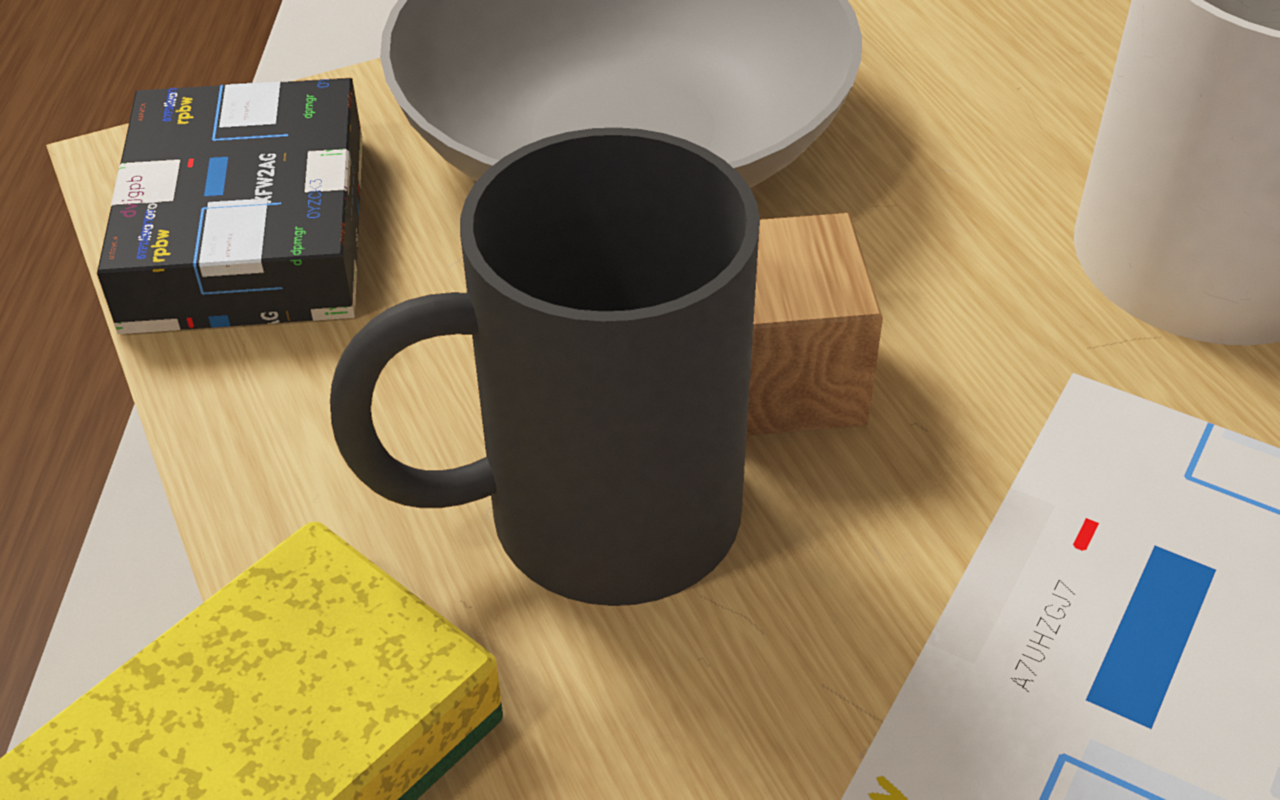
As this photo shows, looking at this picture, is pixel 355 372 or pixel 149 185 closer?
pixel 355 372

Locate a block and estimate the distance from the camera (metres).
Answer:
(812,327), 0.419 metres

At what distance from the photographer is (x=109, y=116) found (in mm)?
1655

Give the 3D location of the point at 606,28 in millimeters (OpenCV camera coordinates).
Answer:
(-12, -136, 575)

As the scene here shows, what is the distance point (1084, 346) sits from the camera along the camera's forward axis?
1.551ft

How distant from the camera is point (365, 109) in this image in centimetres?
55.8

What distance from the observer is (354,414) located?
36.8cm

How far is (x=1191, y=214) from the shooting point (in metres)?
0.446

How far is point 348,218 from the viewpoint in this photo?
0.485 m

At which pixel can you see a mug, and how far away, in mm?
[585,389], 350 mm

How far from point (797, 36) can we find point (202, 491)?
0.259 metres

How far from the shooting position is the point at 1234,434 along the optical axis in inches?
17.61

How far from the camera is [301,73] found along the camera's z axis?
0.574m

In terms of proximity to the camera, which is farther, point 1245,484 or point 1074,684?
point 1245,484

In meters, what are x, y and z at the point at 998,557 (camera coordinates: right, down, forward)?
(0.095, 0.042, 0.418)

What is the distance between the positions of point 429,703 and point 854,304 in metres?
0.156

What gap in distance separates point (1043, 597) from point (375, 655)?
0.565ft

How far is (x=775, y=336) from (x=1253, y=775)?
6.28 inches

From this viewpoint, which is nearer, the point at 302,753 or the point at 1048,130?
the point at 302,753
